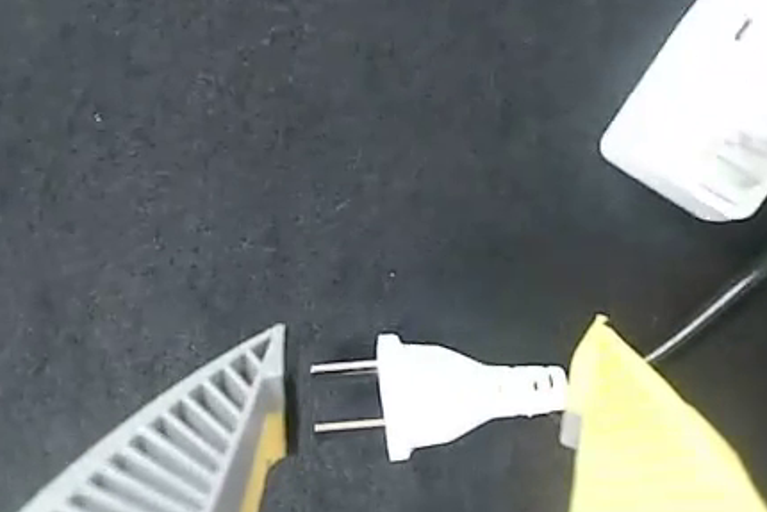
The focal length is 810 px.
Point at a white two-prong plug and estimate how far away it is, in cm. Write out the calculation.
Pixel: (441, 398)
Edges: (426, 446), (446, 348)
Span in the image = √((446 − 426)² + (446 − 348)²) = 100 px
Actual span ≈ 2.0 cm
Distance from the camera = focal length × actual span ÷ span in the image = 810 × 2.0 ÷ 100 = 16.2 cm
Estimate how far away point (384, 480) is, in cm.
17.5
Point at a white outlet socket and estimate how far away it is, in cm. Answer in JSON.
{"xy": [744, 75], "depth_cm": 15.2}
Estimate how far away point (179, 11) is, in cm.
18.1
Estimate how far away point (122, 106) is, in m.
0.18
